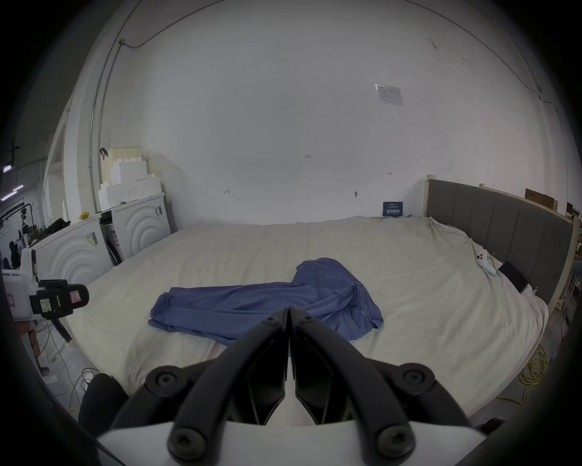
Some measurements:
**Question:** Compared with the point at (372, 317), is the point at (188, 169) farther from the camera?
**Answer:** yep

**Question:** Tell me the distance from the camera to the point at (149, 239).
**Answer:** 42 inches

**Question:** Where along the depth axis is the point at (183, 327), counting from the camera?
**Answer:** 14 inches

**Question:** Estimate the distance that separates the point at (146, 244) and the point at (372, 317).
**Answer:** 58 inches

**Question:** Checking: how far is the point at (332, 159) from the point at (188, 169)?
**Answer:** 47 inches

**Question:** Is it more than 20 inches from the camera to the point at (332, 159)?
**Answer:** yep

